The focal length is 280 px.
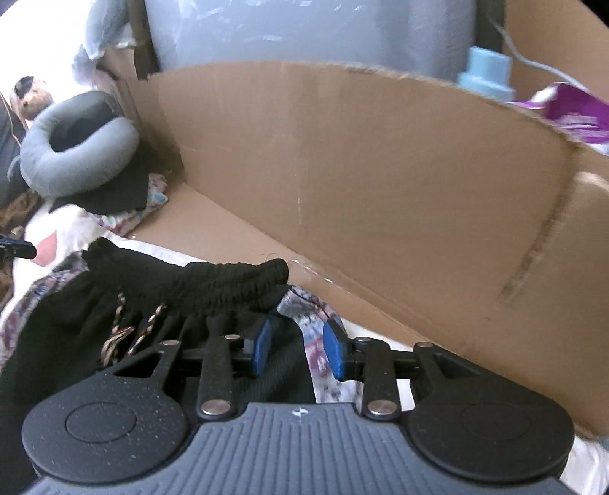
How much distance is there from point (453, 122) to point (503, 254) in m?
0.082

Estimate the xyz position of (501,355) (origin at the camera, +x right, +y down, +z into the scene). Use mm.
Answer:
(169, 82, 183)

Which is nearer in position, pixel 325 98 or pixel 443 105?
pixel 443 105

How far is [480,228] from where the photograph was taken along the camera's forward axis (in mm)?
145

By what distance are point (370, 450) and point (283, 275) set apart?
23.2cm

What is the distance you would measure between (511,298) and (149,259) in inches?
14.52

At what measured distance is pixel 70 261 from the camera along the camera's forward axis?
0.312 metres

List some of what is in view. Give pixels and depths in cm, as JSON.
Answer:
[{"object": "blue bottle", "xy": [487, 76], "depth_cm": 16.2}, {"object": "gathered elastic waistband", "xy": [213, 282], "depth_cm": 27.6}]

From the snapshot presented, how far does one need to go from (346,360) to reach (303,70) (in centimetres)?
19.9

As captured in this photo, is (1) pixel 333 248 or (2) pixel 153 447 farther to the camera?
(1) pixel 333 248

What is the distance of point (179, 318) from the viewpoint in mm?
248

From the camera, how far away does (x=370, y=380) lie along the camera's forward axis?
0.227ft

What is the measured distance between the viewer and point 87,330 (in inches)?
9.50

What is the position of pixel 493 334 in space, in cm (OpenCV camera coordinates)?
(15.2, 6.2, 18.0)

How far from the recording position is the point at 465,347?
21.6 centimetres

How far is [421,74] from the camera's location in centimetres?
18.9

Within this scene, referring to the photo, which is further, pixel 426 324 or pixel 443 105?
pixel 426 324

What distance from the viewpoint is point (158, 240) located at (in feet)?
1.331
